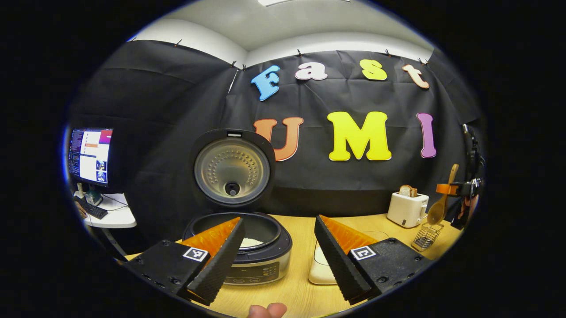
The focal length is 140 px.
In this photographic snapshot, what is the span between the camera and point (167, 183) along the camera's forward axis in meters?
0.628

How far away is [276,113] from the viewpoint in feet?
2.703

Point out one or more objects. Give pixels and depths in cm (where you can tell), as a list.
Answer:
- light wooden table [301, 291]
- white toaster [407, 209]
- wire chopstick holder [425, 238]
- monitor [90, 155]
- rice cooker [247, 251]: 17.2 cm
- spoon [440, 202]

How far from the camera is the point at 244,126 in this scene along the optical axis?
2.897ft

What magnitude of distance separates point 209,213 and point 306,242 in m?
0.349

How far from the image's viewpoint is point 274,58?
0.885m

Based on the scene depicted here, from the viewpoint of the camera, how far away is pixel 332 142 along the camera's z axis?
67.0cm

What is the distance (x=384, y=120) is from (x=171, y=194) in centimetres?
129.5

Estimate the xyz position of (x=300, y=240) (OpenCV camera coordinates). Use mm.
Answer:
(66, 335, 431)

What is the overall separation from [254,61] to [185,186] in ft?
4.451

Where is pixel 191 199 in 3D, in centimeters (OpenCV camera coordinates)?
(-59.4, 29.2, 74.9)

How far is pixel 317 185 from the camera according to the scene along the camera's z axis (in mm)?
681

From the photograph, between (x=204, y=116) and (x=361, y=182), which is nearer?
(x=361, y=182)

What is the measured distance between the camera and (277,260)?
0.165 meters

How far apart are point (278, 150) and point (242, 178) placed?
0.450m

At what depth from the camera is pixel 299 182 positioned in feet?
2.339

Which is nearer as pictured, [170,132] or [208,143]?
[208,143]
